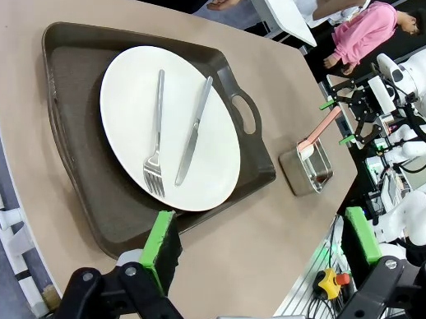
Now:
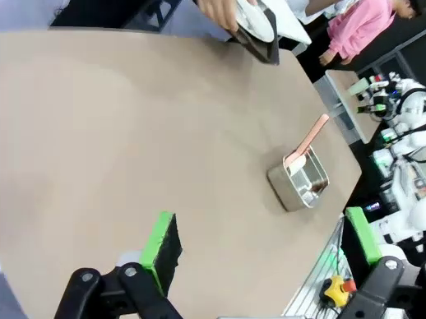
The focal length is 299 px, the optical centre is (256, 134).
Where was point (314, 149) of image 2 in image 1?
[321, 141]
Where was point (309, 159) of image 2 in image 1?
[316, 150]
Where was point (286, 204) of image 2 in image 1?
[295, 189]
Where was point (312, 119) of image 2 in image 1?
[316, 115]
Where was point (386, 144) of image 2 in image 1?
[379, 152]
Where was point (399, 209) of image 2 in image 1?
[387, 215]
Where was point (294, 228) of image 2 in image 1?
[300, 213]
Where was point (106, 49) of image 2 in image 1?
[140, 18]
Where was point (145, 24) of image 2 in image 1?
hidden
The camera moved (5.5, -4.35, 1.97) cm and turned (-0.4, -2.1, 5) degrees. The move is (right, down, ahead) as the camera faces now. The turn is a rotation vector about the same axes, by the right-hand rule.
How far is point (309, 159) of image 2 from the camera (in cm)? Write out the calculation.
In image 1: (316, 150)
Lens distortion: small
Corrected for the turn = (316, 150) rotated by (0.4, 2.1, -5) degrees = (329, 142)
Shift in x = 329 - 309 = 20 px
Pixels from centre = 329 - 256 = 73 px
Depth = (focal length * move right - pixels from centre * move ahead) / shift = (299 * 5.5 - 73 * 1.97) / 20 = (1644.5 - 143.81) / 20 = 1500.69 / 20 = 75.0 cm
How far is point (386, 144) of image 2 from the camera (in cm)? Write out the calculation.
In image 1: (379, 152)
Lens distortion: too large to triangulate
Depth: about 215.6 cm
